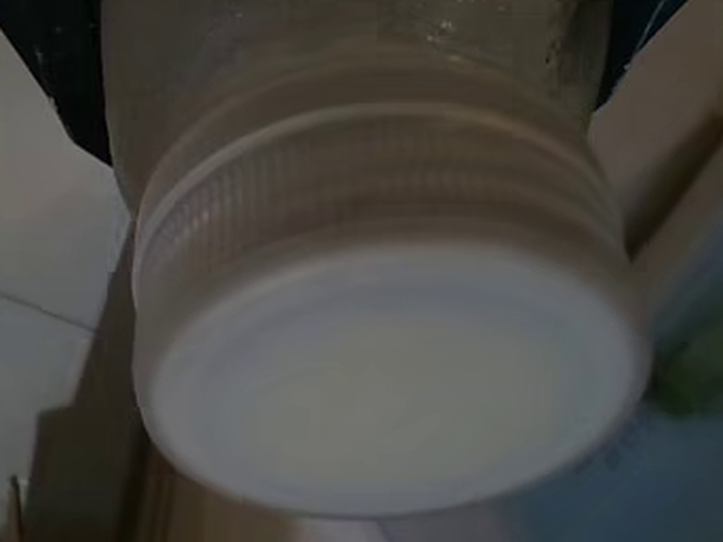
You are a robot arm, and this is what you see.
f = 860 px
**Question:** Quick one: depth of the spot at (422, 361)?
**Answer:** 67mm.

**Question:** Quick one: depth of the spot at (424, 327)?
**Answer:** 64mm.

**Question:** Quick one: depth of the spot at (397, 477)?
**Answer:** 80mm.

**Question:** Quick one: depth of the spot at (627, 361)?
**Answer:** 72mm.

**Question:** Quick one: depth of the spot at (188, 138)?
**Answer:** 65mm.

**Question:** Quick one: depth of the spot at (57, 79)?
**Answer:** 77mm.

